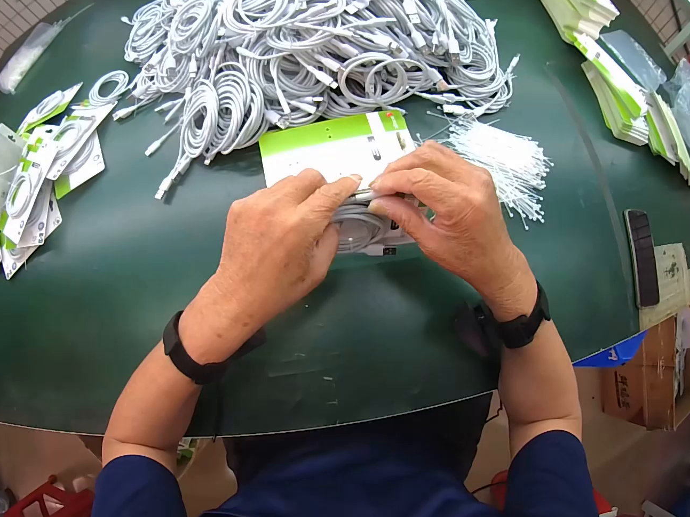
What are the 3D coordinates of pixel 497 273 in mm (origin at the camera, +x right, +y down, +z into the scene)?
(126, 10, 253)

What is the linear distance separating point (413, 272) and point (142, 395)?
330 mm

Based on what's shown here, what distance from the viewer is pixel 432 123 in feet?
1.45

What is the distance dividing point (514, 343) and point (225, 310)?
270 mm

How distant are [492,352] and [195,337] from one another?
11.76 inches

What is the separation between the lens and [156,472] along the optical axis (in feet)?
0.75

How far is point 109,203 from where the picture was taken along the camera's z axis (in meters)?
0.39

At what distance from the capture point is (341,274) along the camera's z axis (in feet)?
1.30

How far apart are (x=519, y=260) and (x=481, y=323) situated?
0.240ft

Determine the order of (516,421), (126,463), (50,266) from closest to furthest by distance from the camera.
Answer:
1. (126,463)
2. (516,421)
3. (50,266)

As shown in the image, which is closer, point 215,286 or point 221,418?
point 215,286

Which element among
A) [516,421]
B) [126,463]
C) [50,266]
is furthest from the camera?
[50,266]

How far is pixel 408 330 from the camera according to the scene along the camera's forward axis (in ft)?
1.24

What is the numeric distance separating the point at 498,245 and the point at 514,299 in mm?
56

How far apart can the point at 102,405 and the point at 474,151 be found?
62.3cm

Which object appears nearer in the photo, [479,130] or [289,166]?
[289,166]

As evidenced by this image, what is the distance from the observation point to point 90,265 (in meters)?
0.37

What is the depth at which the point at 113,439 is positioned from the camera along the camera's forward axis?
247 mm

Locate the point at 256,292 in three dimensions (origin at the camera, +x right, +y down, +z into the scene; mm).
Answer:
(-66, 25, 241)

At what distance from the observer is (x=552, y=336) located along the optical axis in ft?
0.93

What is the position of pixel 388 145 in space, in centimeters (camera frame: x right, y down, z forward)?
(5.5, -13.5, 37.7)

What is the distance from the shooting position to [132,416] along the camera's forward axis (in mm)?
246

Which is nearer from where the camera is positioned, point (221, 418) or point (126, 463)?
point (126, 463)
